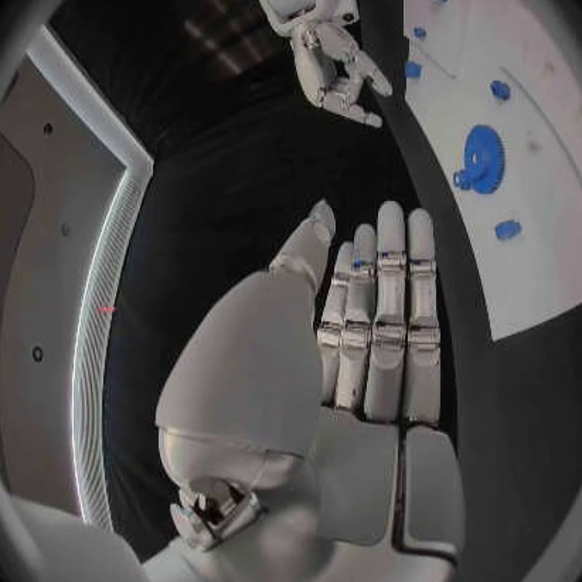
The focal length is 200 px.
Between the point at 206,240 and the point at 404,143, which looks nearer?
the point at 404,143

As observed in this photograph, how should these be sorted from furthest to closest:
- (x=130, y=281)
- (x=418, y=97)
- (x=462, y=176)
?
(x=130, y=281) > (x=418, y=97) > (x=462, y=176)

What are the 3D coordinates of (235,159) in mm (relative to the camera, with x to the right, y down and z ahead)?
(-304, -577, 960)

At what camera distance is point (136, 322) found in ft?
2.85

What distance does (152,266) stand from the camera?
940mm

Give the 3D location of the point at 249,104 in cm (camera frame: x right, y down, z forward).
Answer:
(-29.0, -103.8, 110.9)

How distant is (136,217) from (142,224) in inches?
7.25

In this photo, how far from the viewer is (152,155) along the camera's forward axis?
4.597ft

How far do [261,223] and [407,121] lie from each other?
1.943 ft

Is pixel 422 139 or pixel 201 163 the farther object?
pixel 201 163

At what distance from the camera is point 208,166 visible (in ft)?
3.38

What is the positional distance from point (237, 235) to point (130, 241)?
100.9 centimetres

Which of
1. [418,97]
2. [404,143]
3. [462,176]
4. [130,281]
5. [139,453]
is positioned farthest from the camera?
[130,281]

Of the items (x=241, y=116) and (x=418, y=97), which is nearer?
(x=418, y=97)

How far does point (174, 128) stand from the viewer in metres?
1.30

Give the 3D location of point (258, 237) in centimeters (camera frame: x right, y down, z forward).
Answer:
(-12.7, -16.8, 75.0)

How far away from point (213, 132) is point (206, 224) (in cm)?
70.6

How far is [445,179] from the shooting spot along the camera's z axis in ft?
0.74

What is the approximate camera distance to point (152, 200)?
1.18 meters

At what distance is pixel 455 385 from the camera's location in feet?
0.76

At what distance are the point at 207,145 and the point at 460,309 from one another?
1459 millimetres

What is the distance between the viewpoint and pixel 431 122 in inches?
8.52

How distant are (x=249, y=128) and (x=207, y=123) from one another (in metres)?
0.52
